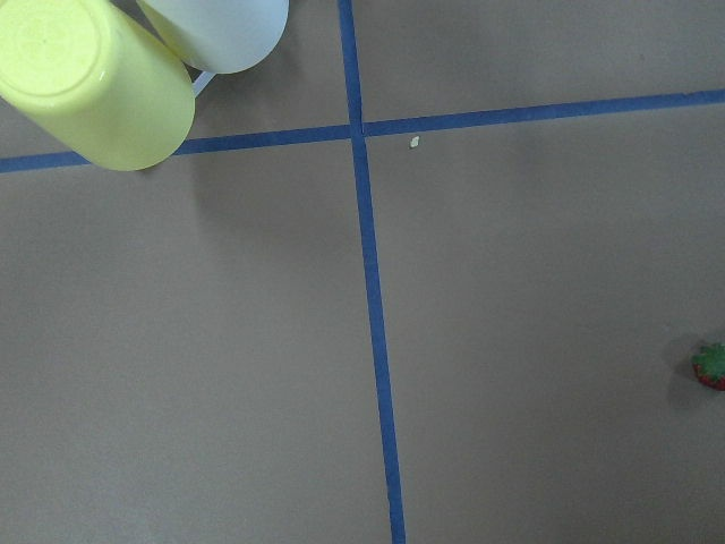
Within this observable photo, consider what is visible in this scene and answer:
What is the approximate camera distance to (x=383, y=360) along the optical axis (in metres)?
0.369

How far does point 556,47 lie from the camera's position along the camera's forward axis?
1.202 feet

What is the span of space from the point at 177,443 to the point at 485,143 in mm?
299

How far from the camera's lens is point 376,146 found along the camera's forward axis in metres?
0.365

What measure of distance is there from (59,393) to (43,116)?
0.227m

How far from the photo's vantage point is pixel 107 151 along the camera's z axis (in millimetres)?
254

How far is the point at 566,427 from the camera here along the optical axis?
0.373 meters

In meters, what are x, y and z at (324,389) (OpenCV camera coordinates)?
(-0.027, 0.080, 0.368)

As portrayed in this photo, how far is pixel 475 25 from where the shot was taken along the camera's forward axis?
0.364m

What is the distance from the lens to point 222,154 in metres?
0.362

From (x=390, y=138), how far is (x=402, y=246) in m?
0.075

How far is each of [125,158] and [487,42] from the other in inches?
9.87

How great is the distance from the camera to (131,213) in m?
0.361

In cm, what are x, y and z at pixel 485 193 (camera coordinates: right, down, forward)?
(8.5, -5.7, 36.8)

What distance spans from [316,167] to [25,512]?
1.034 feet

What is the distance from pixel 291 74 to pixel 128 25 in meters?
0.153

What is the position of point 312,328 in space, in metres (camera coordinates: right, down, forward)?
(-0.036, 0.037, 0.367)

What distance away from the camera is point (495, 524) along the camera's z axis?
37.4 centimetres
